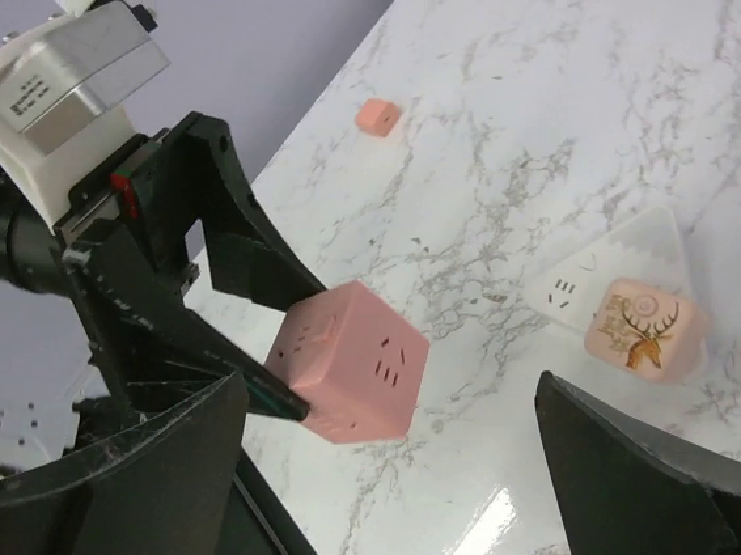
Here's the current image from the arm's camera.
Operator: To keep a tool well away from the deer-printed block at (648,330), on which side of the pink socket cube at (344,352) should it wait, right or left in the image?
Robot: left
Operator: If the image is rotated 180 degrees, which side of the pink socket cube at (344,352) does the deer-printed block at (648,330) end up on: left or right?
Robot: left
